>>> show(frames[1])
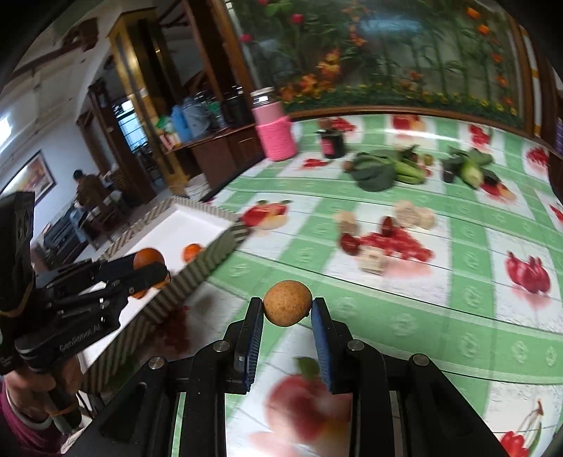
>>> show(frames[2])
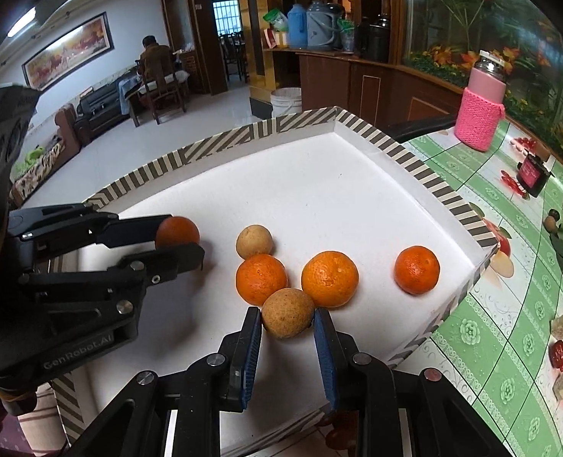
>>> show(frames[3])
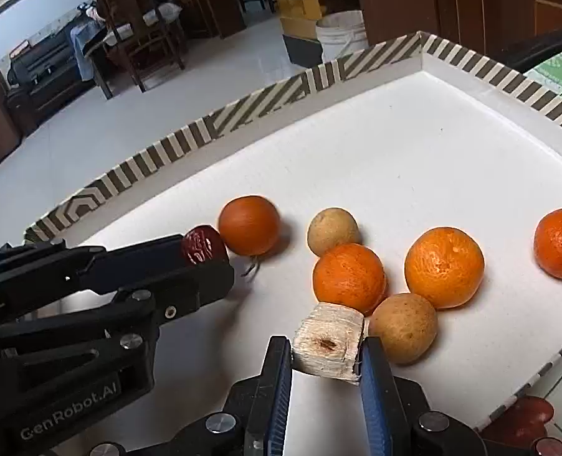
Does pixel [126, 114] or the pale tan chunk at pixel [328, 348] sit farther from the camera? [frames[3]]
pixel [126, 114]
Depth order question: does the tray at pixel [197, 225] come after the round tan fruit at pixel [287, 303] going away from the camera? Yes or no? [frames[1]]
yes
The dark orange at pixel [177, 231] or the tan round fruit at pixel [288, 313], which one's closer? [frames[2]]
the tan round fruit
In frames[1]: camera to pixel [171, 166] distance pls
about 1.916 m
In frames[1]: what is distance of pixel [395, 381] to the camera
about 0.063 m
